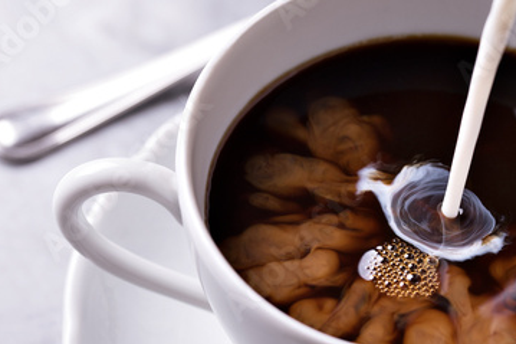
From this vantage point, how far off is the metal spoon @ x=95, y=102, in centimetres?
34.9
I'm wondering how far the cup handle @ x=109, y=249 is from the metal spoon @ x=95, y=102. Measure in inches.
3.9
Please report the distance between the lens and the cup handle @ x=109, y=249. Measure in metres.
0.257
